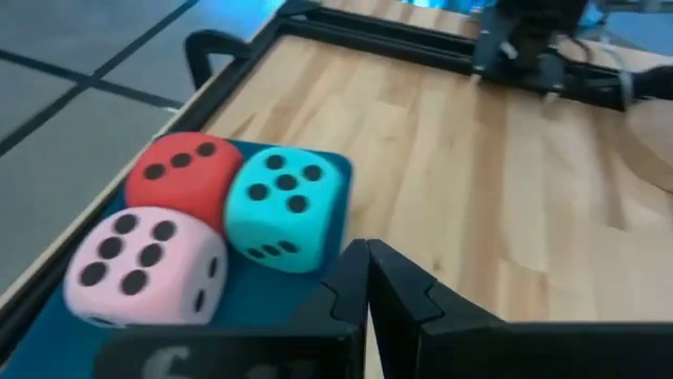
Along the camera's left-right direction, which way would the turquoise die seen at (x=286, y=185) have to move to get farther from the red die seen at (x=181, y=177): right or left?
right
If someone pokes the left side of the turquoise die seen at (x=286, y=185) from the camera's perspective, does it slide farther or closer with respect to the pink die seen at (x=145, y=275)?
farther
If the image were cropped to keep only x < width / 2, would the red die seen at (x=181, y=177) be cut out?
no
